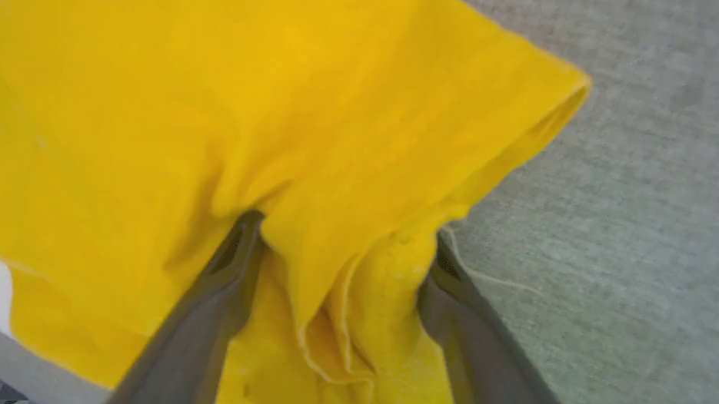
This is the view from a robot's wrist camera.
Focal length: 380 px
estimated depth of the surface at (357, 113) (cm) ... 8
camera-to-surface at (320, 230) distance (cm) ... 8
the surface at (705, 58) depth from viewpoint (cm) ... 7
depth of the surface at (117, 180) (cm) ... 10
